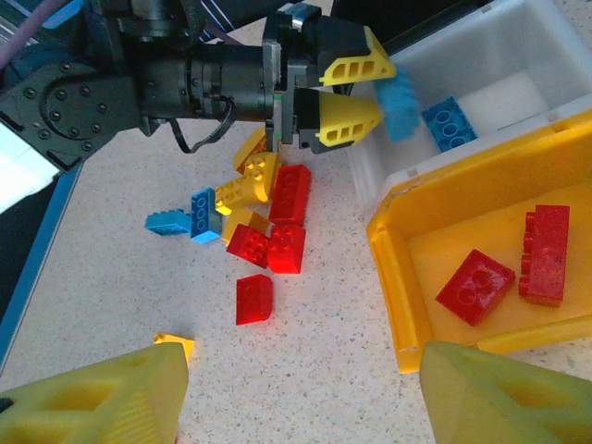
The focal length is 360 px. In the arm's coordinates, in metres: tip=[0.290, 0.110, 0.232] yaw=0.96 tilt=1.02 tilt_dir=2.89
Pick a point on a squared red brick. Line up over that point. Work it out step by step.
Squared red brick: pixel (545, 254)
Where the gripper would land: (452, 388)
Offset right in the image ≈ 0.078 m
Offset up in the image ≈ 0.077 m
Image right, in the arm's axes = (cos(yaw), sin(yaw)) = (cos(0.96), sin(0.96)) = (0.574, 0.819)
Image up, in the arm's axes = (-sin(yaw), cos(yaw)) = (-0.819, 0.574)
Move = offset right × image right + offset up × image up = 0.078 × (0.574, 0.819) + 0.077 × (-0.819, 0.574) = (-0.018, 0.108) m
Target = tip + move = (0.290, 0.110) + (-0.018, 0.108) = (0.272, 0.218) m
Length of the move = √((-0.018)² + 0.108²) = 0.109 m
Lined up already (within 0.02 m)? 0.109 ≥ 0.02, so no
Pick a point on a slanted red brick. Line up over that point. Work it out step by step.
Slanted red brick: pixel (474, 287)
Where the gripper would land: (452, 388)
Offset right in the image ≈ 0.032 m
Offset up in the image ≈ 0.065 m
Image right, in the arm's axes = (cos(yaw), sin(yaw)) = (cos(0.96), sin(0.96)) = (0.574, 0.819)
Image up, in the arm's axes = (-sin(yaw), cos(yaw)) = (-0.819, 0.574)
Move = offset right × image right + offset up × image up = 0.032 × (0.574, 0.819) + 0.065 × (-0.819, 0.574) = (-0.035, 0.064) m
Target = tip + move = (0.290, 0.110) + (-0.035, 0.064) = (0.255, 0.174) m
Length of the move = √((-0.035)² + 0.064²) = 0.073 m
Lined up already (within 0.02 m)? 0.073 ≥ 0.02, so no
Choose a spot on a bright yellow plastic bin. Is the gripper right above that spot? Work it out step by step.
Bright yellow plastic bin: pixel (399, 278)
Where the gripper would land: (452, 388)
Offset right in the image ≈ -0.018 m
Offset up in the image ≈ 0.074 m
Image right, in the arm's axes = (cos(yaw), sin(yaw)) = (cos(0.96), sin(0.96)) = (0.574, 0.819)
Image up, in the arm's axes = (-sin(yaw), cos(yaw)) = (-0.819, 0.574)
Move = offset right × image right + offset up × image up = -0.018 × (0.574, 0.819) + 0.074 × (-0.819, 0.574) = (-0.071, 0.028) m
Target = tip + move = (0.290, 0.110) + (-0.071, 0.028) = (0.219, 0.138) m
Length of the move = √((-0.071)² + 0.028²) = 0.076 m
Lined up (within 0.02 m)? 0.076 ≥ 0.02, so no
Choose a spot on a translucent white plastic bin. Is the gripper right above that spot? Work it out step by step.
Translucent white plastic bin: pixel (518, 50)
Where the gripper would land: (452, 388)
Offset right in the image ≈ 0.105 m
Offset up in the image ≈ 0.249 m
Image right, in the arm's axes = (cos(yaw), sin(yaw)) = (cos(0.96), sin(0.96)) = (0.574, 0.819)
Image up, in the arm's axes = (-sin(yaw), cos(yaw)) = (-0.819, 0.574)
Move = offset right × image right + offset up × image up = 0.105 × (0.574, 0.819) + 0.249 × (-0.819, 0.574) = (-0.144, 0.229) m
Target = tip + move = (0.290, 0.110) + (-0.144, 0.229) = (0.146, 0.339) m
Length of the move = √((-0.144)² + 0.229²) = 0.271 m
Lined up (within 0.02 m)? 0.271 ≥ 0.02, so no
